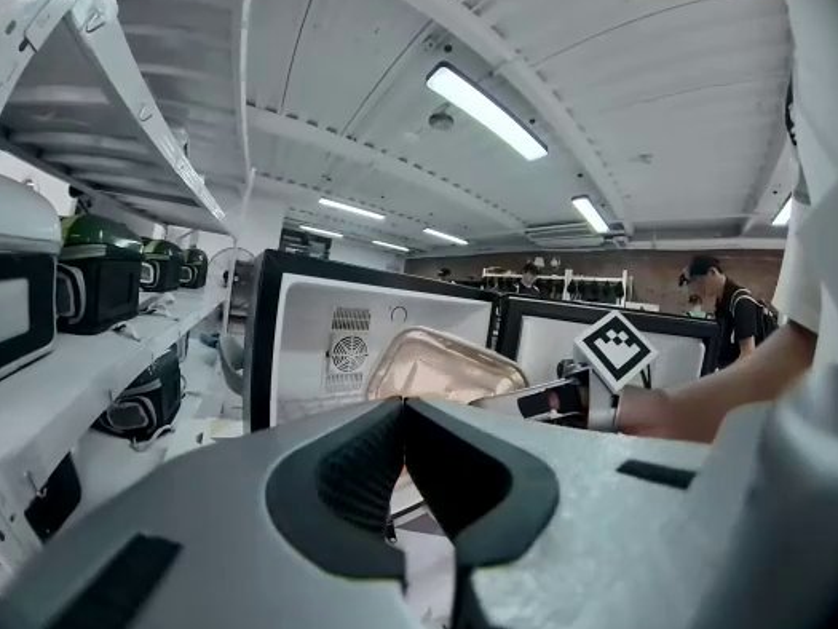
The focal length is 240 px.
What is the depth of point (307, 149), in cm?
282.6
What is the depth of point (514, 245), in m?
4.288
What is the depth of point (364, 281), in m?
0.298
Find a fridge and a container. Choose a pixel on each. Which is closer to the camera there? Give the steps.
Fridge: pixel (339, 342), depth: about 49.4 cm
Container: pixel (441, 361), depth: about 26.0 cm
Depths: 26.0 < 49.4
Closer to the camera: container
